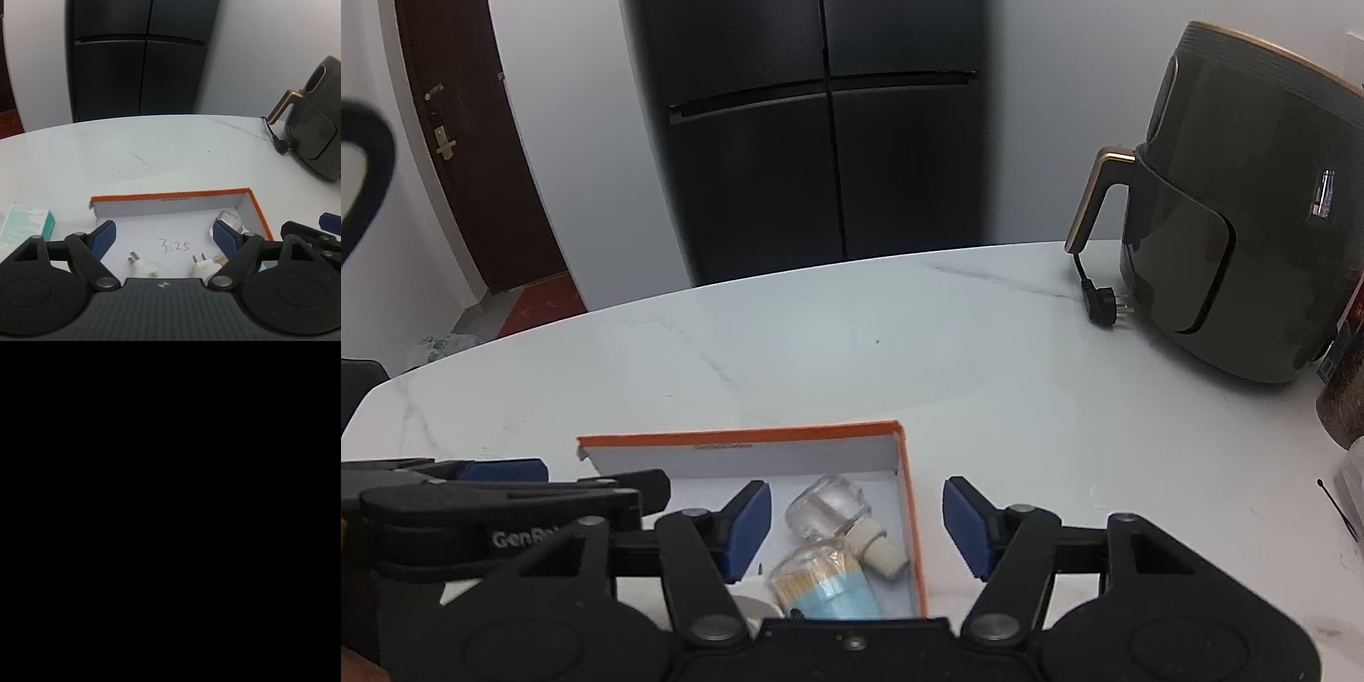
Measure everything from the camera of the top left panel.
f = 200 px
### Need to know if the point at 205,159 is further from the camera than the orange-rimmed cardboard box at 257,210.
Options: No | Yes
Yes

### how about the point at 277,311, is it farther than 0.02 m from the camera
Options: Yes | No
Yes

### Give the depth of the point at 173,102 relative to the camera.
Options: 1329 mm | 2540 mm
1329 mm

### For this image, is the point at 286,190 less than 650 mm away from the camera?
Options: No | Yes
Yes

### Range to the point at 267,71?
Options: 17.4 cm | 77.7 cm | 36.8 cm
77.7 cm

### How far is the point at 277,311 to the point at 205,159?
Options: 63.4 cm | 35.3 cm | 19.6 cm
35.3 cm

